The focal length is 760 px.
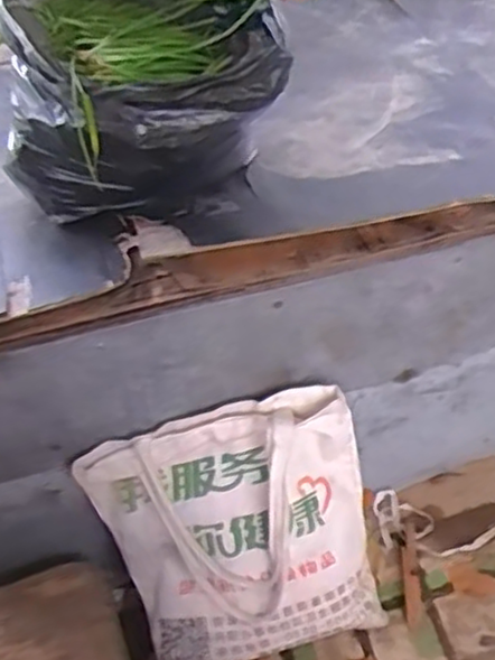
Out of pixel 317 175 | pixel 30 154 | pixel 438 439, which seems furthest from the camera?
pixel 438 439

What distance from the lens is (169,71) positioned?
0.810 m

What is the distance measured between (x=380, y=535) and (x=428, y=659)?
0.199 meters

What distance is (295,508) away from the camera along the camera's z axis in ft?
2.967

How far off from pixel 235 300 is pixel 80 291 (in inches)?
6.36

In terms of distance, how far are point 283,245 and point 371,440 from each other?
0.358 m

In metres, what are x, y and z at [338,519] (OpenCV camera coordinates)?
(0.118, 0.236, 0.935)

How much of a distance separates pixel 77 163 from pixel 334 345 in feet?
1.163

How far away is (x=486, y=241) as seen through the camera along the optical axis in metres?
0.873

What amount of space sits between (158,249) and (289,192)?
0.227 meters

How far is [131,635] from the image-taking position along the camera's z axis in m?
1.107

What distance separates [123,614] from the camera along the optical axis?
3.598 ft

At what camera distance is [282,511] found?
0.878 m

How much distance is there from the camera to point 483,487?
45.18 inches

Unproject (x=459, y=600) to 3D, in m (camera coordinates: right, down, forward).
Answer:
(0.295, 0.371, 1.011)

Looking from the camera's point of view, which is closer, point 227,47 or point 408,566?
point 227,47

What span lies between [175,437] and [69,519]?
21.1 centimetres

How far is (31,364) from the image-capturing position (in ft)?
2.671

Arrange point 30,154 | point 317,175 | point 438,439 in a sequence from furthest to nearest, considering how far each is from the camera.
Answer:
point 438,439 > point 317,175 > point 30,154

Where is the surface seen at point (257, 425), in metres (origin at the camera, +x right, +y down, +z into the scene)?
(0.015, 0.110, 0.883)

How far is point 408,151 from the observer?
0.990 metres

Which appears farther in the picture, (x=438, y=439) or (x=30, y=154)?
(x=438, y=439)
